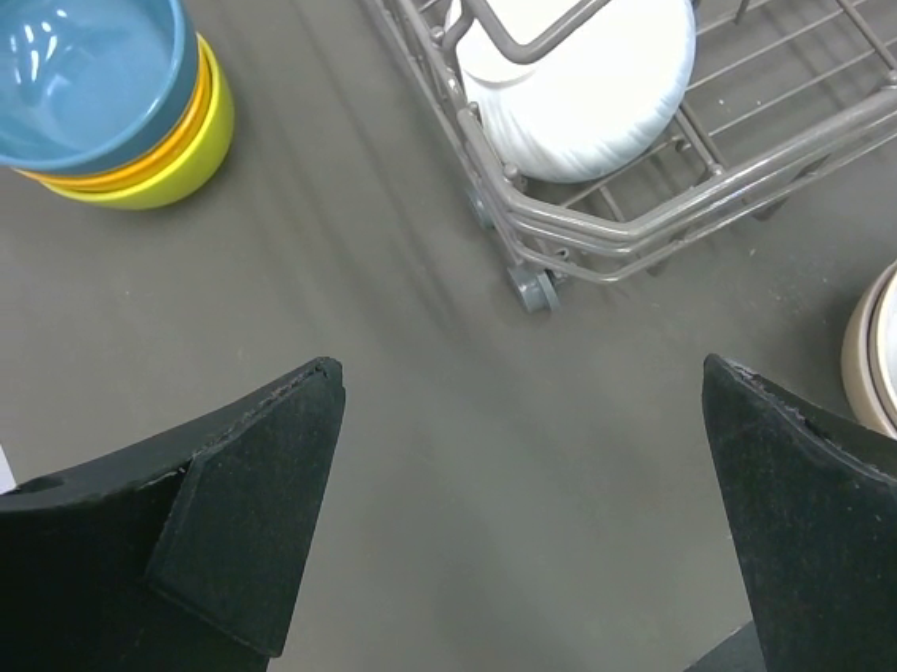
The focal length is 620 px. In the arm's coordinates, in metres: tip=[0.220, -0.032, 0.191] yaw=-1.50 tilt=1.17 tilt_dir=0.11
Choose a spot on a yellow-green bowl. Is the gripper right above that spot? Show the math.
Yellow-green bowl: pixel (198, 160)
Where the gripper would land: (555, 430)
Offset right in the image ≈ -0.180 m
Offset up in the image ≈ 0.133 m
Image right, in the arm's axes = (cos(yaw), sin(yaw)) = (cos(-1.50), sin(-1.50)) = (0.071, -0.997)
Image up, in the arm's axes = (-sin(yaw), cos(yaw)) = (0.997, 0.071)
Move = offset right · image right + offset up · image up = -0.180 · (0.071, -0.997) + 0.133 · (0.997, 0.071) = (0.120, 0.189) m
Goal = tip + move = (0.220, -0.032) + (0.120, 0.189) = (0.340, 0.157) m
Distance to move = √(0.120² + 0.189²) = 0.224 m
Lined up (within 0.02 m)? 0.224 ≥ 0.02, so no
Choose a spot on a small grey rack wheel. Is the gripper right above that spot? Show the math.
Small grey rack wheel: pixel (533, 284)
Where the gripper would land: (555, 430)
Offset right in the image ≈ -0.008 m
Offset up in the image ≈ 0.068 m
Image right, in the arm's axes = (cos(yaw), sin(yaw)) = (cos(-1.50), sin(-1.50)) = (0.071, -0.997)
Image up, in the arm's axes = (-sin(yaw), cos(yaw)) = (0.997, 0.071)
Move = offset right · image right + offset up · image up = -0.008 · (0.071, -0.997) + 0.068 · (0.997, 0.071) = (0.067, 0.013) m
Goal = tip + move = (0.220, -0.032) + (0.067, 0.013) = (0.287, -0.019) m
Distance to move = √(0.067² + 0.013²) = 0.068 m
Lined up (within 0.02 m)? 0.068 ≥ 0.02, so no
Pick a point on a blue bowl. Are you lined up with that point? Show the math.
Blue bowl: pixel (100, 53)
Where the gripper would land: (555, 430)
Offset right in the image ≈ -0.223 m
Offset up in the image ≈ 0.181 m
Image right, in the arm's axes = (cos(yaw), sin(yaw)) = (cos(-1.50), sin(-1.50)) = (0.071, -0.997)
Image up, in the arm's axes = (-sin(yaw), cos(yaw)) = (0.997, 0.071)
Move = offset right · image right + offset up · image up = -0.223 · (0.071, -0.997) + 0.181 · (0.997, 0.071) = (0.165, 0.235) m
Goal = tip + move = (0.220, -0.032) + (0.165, 0.235) = (0.385, 0.203) m
Distance to move = √(0.165² + 0.235²) = 0.287 m
Lined up (within 0.02 m)? 0.287 ≥ 0.02, so no
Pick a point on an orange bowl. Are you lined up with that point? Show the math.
Orange bowl: pixel (118, 179)
Where the gripper would land: (555, 430)
Offset right in the image ≈ -0.202 m
Offset up in the image ≈ 0.111 m
Image right, in the arm's axes = (cos(yaw), sin(yaw)) = (cos(-1.50), sin(-1.50)) = (0.071, -0.997)
Image up, in the arm's axes = (-sin(yaw), cos(yaw)) = (0.997, 0.071)
Move = offset right · image right + offset up · image up = -0.202 · (0.071, -0.997) + 0.111 · (0.997, 0.071) = (0.096, 0.209) m
Goal = tip + move = (0.220, -0.032) + (0.096, 0.209) = (0.316, 0.177) m
Distance to move = √(0.096² + 0.209²) = 0.230 m
Lined up (within 0.02 m)? 0.230 ≥ 0.02, so no
